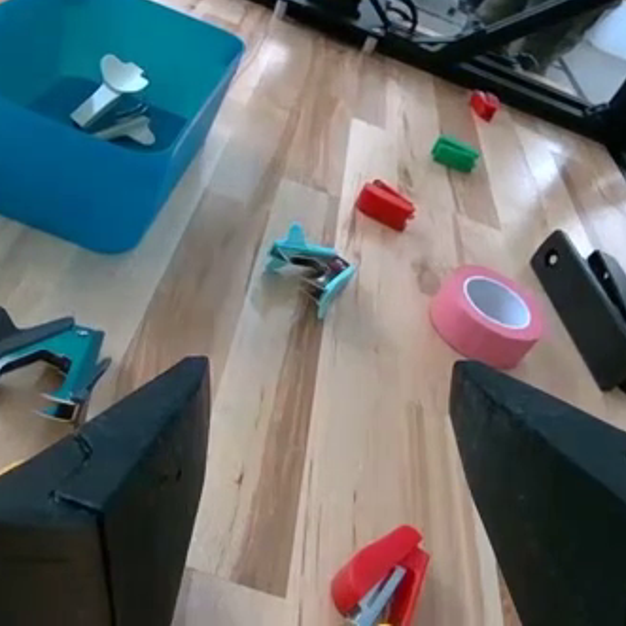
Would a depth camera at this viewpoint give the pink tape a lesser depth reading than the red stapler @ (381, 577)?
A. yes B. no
B
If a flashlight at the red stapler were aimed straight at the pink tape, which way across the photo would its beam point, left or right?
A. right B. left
A
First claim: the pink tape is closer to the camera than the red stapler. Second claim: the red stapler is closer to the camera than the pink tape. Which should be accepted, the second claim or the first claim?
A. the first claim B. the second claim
B
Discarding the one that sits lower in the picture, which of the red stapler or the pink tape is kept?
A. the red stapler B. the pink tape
B
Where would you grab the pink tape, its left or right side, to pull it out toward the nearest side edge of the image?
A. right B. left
A
